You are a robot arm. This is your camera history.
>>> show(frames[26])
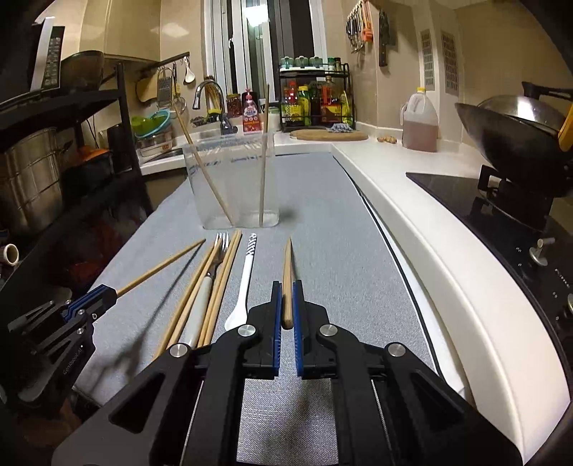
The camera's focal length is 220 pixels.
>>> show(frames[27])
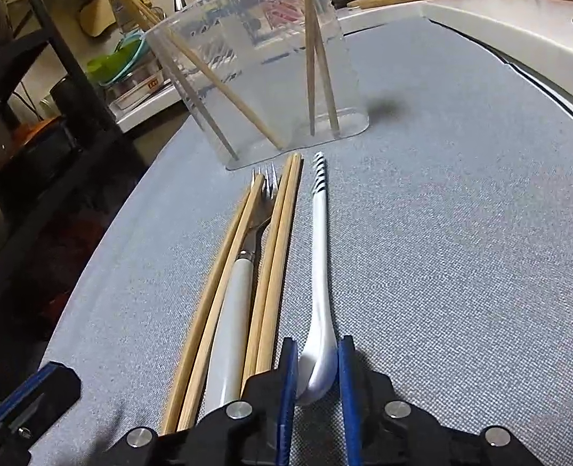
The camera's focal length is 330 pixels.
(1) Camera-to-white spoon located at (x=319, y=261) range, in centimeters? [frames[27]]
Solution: 16.5 centimeters
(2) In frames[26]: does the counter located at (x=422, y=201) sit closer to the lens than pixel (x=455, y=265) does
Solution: no
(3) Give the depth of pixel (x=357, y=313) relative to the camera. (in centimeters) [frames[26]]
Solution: 20.7 centimeters
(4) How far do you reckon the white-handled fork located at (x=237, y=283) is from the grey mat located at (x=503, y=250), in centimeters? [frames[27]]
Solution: 13.2 centimeters
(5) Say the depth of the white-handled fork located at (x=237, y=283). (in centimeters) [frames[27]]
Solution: 16.9 centimeters
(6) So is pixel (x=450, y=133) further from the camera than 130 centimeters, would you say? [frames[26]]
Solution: no
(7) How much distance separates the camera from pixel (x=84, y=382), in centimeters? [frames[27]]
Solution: 17.8 centimeters
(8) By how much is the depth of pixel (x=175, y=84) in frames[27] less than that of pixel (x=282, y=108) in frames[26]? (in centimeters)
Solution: 82.4 centimeters
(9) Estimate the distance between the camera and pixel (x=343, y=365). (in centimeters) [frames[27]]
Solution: 9.9 centimeters
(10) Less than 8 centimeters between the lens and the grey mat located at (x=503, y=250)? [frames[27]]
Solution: no
